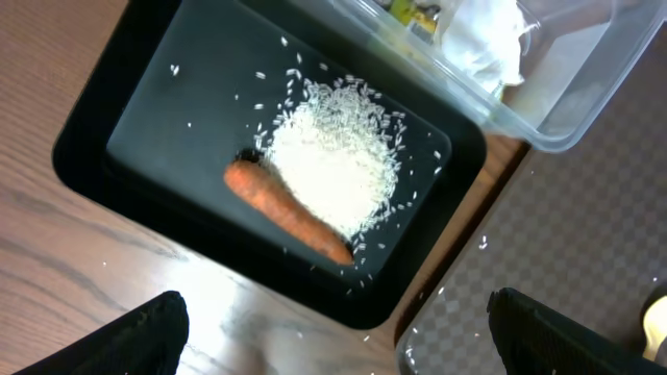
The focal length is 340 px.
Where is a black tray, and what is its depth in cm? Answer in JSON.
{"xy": [147, 147], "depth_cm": 26.7}
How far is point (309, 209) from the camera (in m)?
0.283
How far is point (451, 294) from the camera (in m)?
0.317
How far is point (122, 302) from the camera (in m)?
0.284
